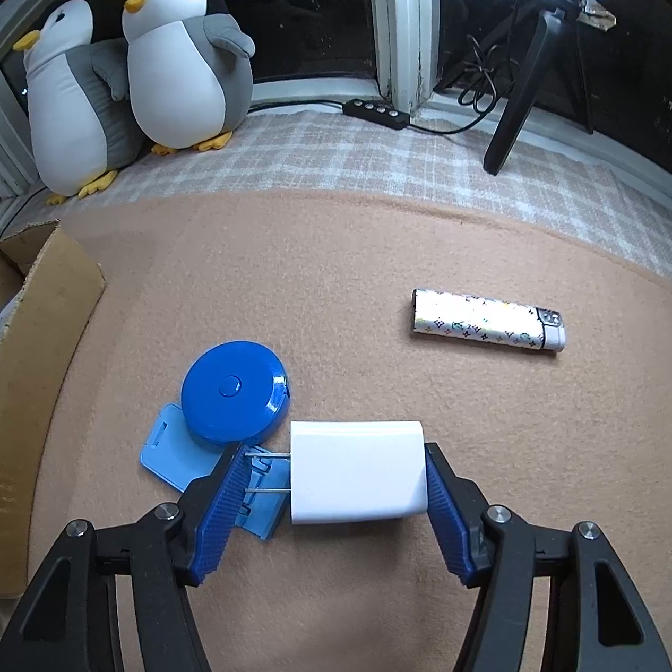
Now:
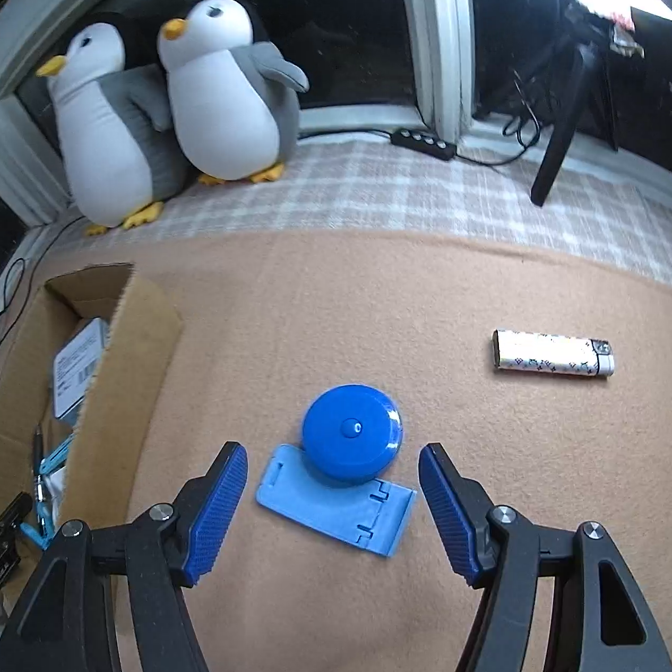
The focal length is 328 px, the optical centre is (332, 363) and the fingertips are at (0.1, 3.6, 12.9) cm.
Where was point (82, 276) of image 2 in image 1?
[23, 237]
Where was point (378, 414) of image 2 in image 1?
[261, 373]
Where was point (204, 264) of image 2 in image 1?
[134, 226]
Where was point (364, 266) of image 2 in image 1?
[282, 225]
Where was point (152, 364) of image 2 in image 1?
[69, 321]
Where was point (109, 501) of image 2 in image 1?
[20, 456]
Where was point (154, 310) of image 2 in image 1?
[73, 266]
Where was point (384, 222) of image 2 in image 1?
[314, 184]
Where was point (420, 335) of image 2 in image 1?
[328, 294]
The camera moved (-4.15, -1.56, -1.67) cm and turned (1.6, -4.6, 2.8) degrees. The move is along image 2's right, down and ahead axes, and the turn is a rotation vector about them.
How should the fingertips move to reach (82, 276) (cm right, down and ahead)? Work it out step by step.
In image 1: (23, 237)
Lens distortion: too large to triangulate
Estimated depth ≈ 19.6 cm
Right of the camera ≈ -19.7 cm
Down from the camera ≈ -6.8 cm
Offset = (right, down, depth) − fingertips = (-19.7, -6.8, 19.6) − (0.1, 3.6, 12.9) = (-19.8, -10.4, 6.7) cm
Between the fingers? no
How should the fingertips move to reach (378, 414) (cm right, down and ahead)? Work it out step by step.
In image 1: (261, 373)
Lens distortion: small
Without the rotation = (261, 373) rotated by (-1.6, 4.6, -2.8) degrees = (289, 385)
Shift in x = 289 − 378 = -89 px
Pixels from centre = 289 − 332 = -43 px
Depth = (focal length × move right − pixels from centre × move ahead) / shift = (328 × (-4.15) − (-43) × (-1.67)) / (-89) = (-1361.2 − 71.81) / (-89) = -1433.01 / (-89) = 16.1 cm
Right of the camera = (x − centre x) × depth / focal length = (378 − 332) × 16.1 / 328 = 2.3 cm
Down from the camera = (y − centre y) × depth / focal length = (414 − 363) × 16.1 / 328 = 2.5 cm
Offset = (right, down, depth) − fingertips = (2.3, 2.5, 16.1) − (0.1, 3.6, 12.9) = (2.2, -1.1, 3.2) cm
Between the fingers? no
